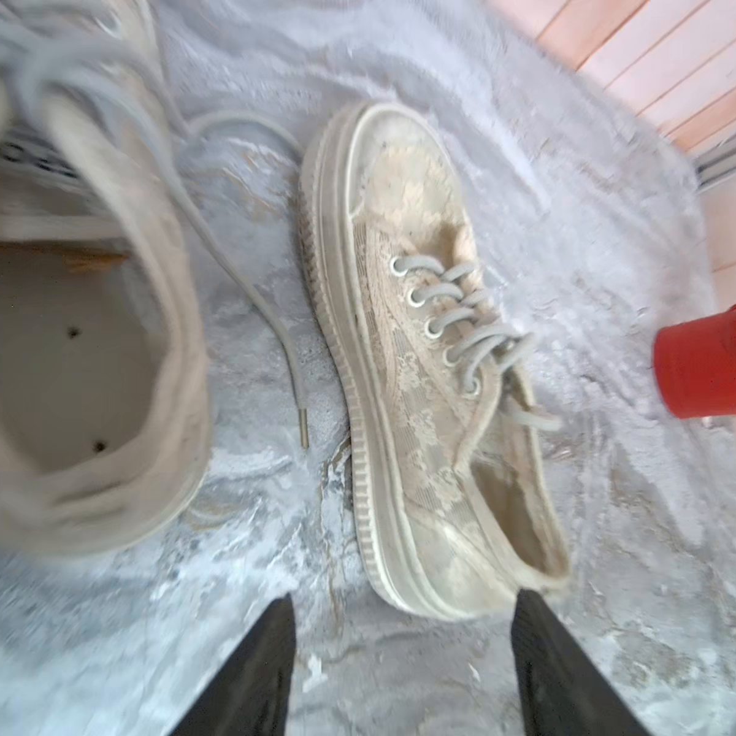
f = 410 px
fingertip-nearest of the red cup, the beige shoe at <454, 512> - The beige shoe
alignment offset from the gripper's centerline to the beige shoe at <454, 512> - Right by 2.1 cm, then down by 3.9 cm
